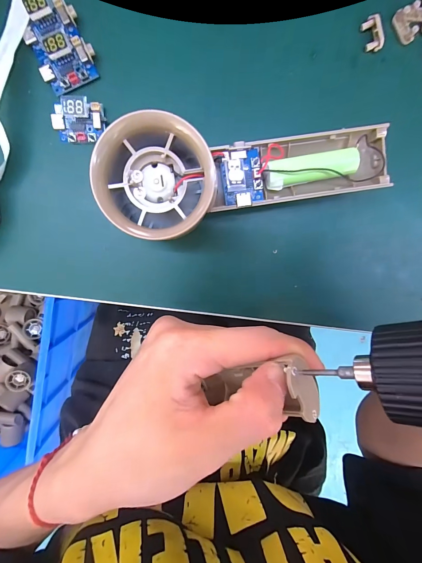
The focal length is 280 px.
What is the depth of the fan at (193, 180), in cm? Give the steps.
Endpoints: (88, 174), (389, 176)
Real span ≈ 17.2 cm
Span in the image = √((389 - 88)² + (176 - 174)²) = 301 px
Depth = focal length × real span / span in the image = 280 × 17.2 / 301 = 16.0 cm
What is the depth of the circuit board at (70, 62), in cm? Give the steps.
Endpoints: (52, 33), (78, 88)
Real span ≈ 3.6 cm
Span in the image = √((78 - 52)² + (88 - 33)²) = 61 px
Depth = focal length × real span / span in the image = 280 × 3.6 / 61 = 16.5 cm
